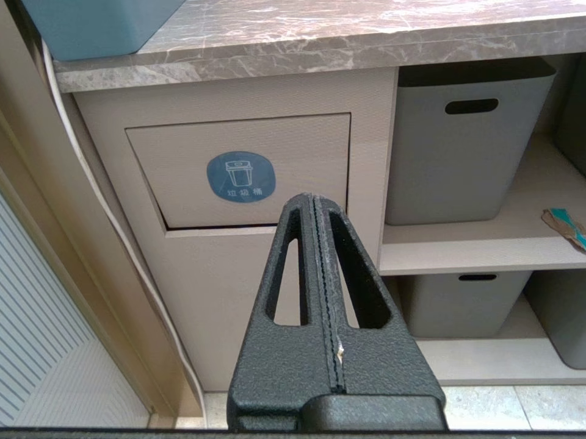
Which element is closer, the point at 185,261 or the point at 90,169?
the point at 90,169

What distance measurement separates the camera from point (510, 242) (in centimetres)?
75.8

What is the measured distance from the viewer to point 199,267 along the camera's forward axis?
27.91 inches

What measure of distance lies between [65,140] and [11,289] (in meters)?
0.201

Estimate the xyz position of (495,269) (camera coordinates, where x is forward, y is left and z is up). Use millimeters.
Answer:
(728, -368, -91)

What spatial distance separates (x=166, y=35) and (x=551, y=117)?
37.73 inches

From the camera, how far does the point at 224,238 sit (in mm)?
659

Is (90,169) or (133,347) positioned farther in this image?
(133,347)

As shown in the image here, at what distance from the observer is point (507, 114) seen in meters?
0.633

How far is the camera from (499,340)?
104.9 cm

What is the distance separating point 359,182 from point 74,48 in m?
0.390

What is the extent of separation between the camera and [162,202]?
624 mm

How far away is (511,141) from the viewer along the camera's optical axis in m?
0.670

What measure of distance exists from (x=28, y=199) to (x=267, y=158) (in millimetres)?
316

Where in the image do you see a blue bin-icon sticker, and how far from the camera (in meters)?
(241, 177), 0.589 meters

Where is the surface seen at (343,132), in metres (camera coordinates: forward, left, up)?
(0.531, -0.068, 0.115)

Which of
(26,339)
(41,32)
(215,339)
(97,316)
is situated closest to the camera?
(41,32)

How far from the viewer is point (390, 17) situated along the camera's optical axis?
1.465 feet
